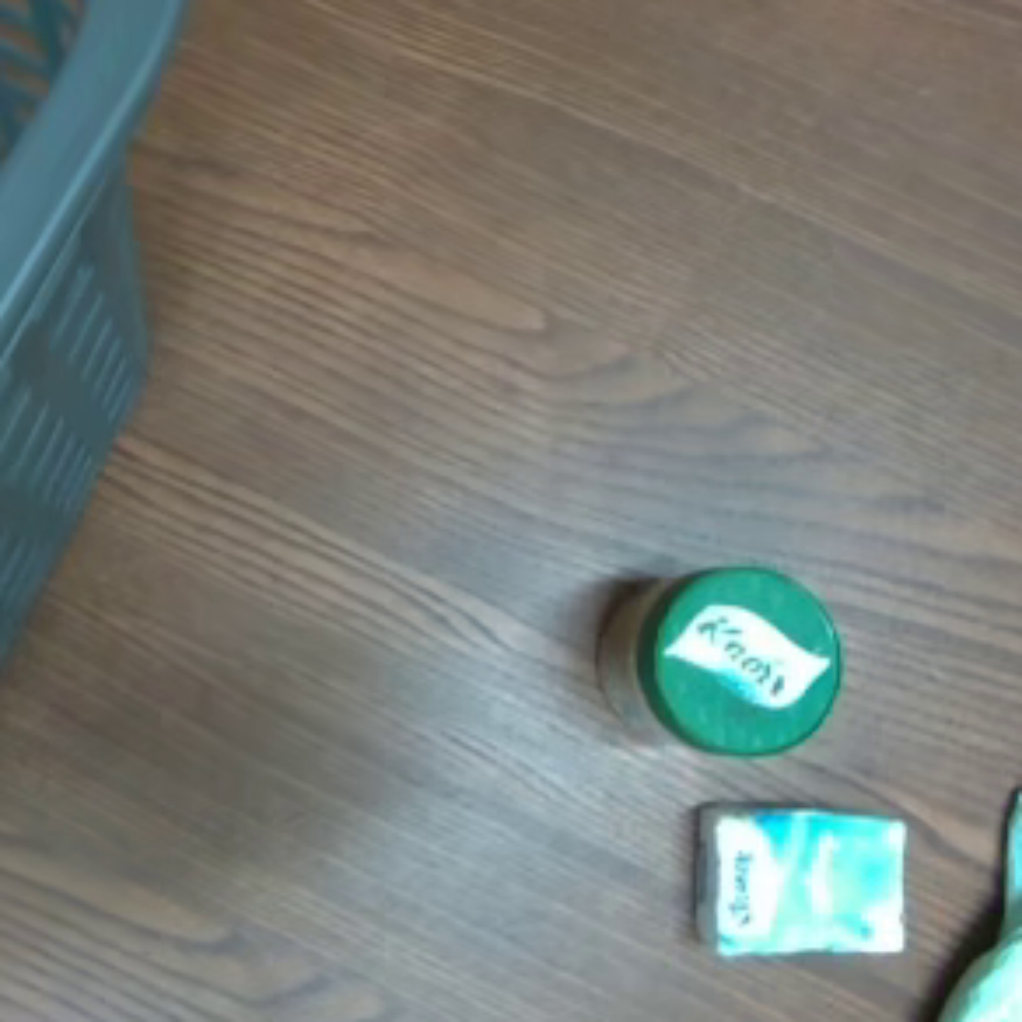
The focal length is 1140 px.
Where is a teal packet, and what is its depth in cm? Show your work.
Location: (799, 869)
Edge pixels: (701, 880), (901, 880)
Apparent span = 901 - 701 = 200 px
True span: about 7.7 cm
Distance from the camera = focal length * true span / apparent span = 1140 * 7.7 / 200 = 43.9 cm
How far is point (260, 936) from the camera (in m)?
0.453
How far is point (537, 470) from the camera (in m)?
0.478
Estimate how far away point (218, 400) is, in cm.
47.6
